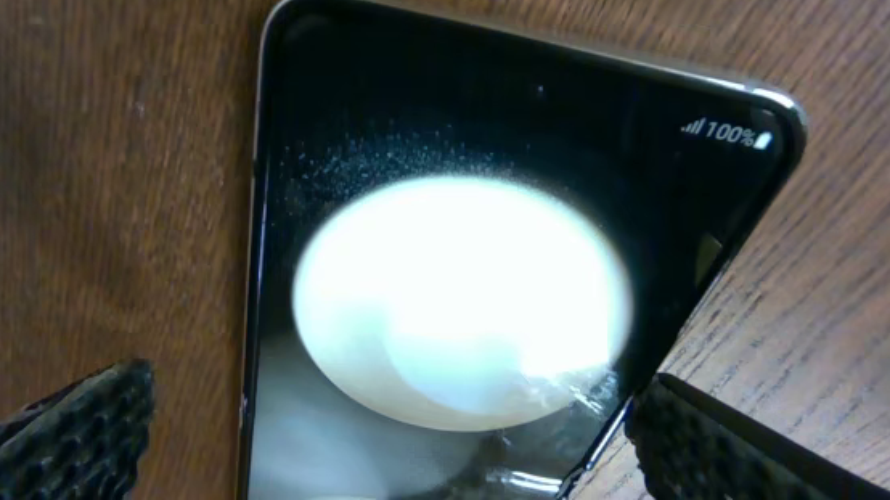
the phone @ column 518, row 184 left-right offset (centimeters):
right: 1.8
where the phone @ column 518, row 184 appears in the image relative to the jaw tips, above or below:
above
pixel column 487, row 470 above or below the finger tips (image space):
below
